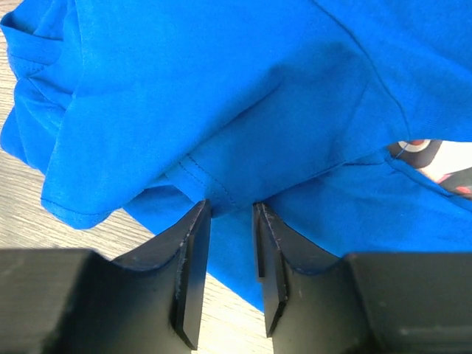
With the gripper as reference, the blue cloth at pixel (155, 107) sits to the left.
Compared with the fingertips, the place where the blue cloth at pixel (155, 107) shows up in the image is higher.
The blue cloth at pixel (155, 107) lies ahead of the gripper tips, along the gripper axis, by 3.3 cm.
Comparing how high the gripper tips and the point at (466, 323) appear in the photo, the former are higher.
